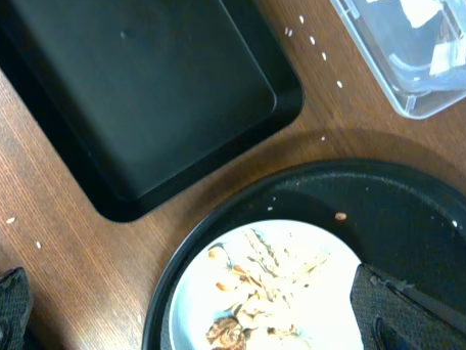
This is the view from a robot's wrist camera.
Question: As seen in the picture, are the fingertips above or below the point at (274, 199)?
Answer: In the picture, the fingertips are below the point at (274, 199).

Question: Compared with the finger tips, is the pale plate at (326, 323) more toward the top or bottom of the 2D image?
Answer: The pale plate at (326, 323) is closer to the bottom edge than the finger tips.

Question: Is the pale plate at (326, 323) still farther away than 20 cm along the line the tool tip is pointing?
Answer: No

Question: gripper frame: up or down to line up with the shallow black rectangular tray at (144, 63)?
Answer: You'd move up.

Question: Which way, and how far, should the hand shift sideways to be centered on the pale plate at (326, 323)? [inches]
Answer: I'd say 5.0 in to the right.

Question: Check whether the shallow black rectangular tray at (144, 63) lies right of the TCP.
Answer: No

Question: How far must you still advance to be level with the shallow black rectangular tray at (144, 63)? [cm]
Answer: I'd say 22.5 cm.

